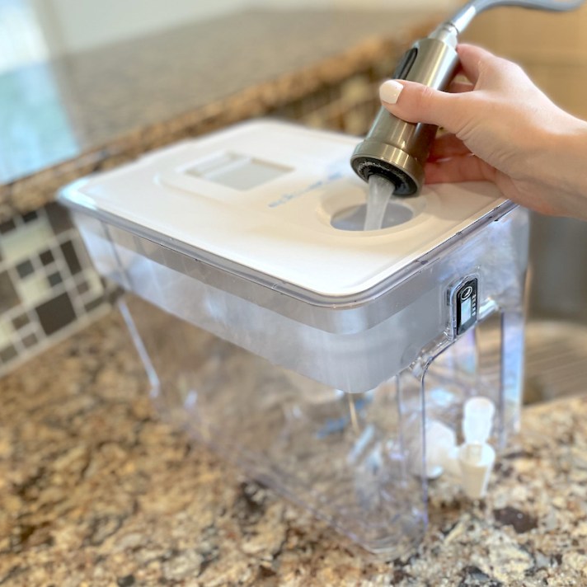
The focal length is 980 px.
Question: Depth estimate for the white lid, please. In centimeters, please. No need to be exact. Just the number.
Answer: 56

